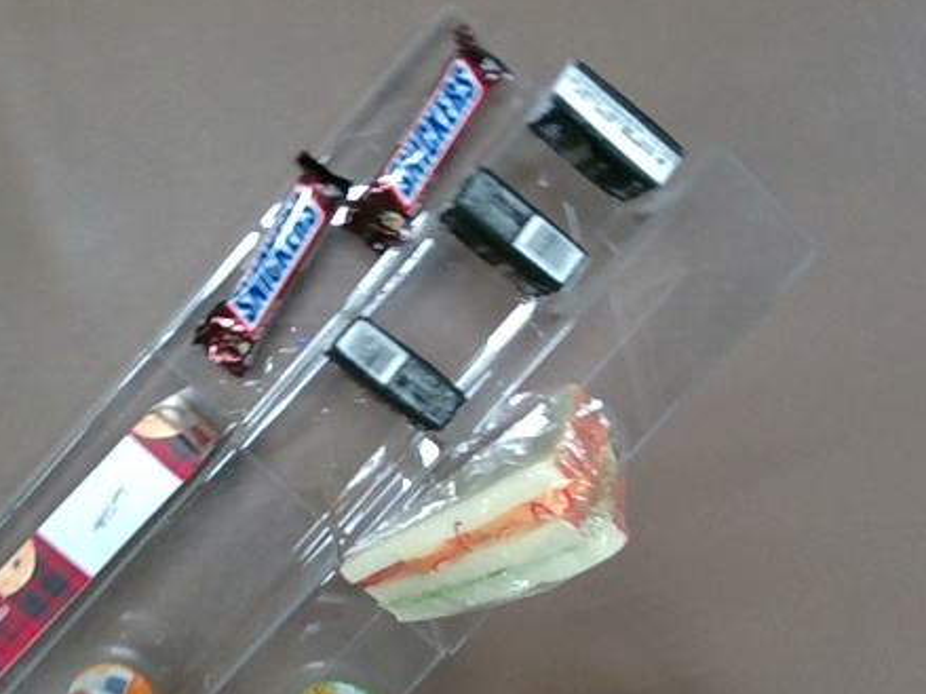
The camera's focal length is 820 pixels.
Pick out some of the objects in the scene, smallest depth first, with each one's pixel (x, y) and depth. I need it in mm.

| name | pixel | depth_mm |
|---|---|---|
| wrapped sandwich | [538, 507] | 320 |
| chocolate bar | [595, 127] | 404 |
| chocolate bar | [488, 216] | 405 |
| chocolate bar | [395, 374] | 411 |
| chocolate bar | [230, 334] | 492 |
| chocolate bar | [380, 214] | 495 |

